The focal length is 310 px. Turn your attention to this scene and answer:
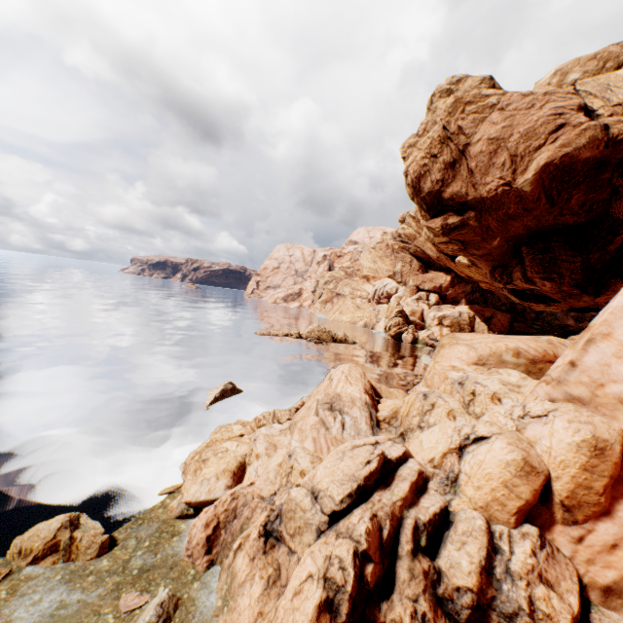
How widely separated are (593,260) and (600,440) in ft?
119

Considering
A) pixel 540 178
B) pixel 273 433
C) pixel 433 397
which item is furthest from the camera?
pixel 540 178

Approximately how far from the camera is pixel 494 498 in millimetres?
6797

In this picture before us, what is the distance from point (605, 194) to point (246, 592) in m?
40.2

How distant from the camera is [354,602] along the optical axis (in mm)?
5676

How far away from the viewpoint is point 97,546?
30.5 feet

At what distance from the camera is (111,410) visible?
61.0 ft

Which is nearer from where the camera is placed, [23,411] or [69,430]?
[69,430]

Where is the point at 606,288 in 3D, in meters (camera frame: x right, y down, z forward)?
(31.00, -2.40, 32.69)

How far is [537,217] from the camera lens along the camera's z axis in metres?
32.4

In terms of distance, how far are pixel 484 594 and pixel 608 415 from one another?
4651 millimetres

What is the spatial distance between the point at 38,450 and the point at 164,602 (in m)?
11.1

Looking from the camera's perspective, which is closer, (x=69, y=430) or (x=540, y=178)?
(x=69, y=430)

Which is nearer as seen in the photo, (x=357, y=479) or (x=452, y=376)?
(x=357, y=479)

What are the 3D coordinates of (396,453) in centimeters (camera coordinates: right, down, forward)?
(218, 363, 798)

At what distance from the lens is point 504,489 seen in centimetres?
674

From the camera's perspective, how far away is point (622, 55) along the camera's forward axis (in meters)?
33.3

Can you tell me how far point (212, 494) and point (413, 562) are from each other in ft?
21.6

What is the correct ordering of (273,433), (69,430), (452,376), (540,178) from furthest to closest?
(540,178) → (69,430) → (273,433) → (452,376)

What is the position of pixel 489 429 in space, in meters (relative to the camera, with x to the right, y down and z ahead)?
(4.53, 3.02, 7.94)

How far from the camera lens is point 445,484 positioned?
759cm

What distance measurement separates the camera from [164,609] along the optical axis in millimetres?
7180

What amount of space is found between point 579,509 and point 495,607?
2699 mm
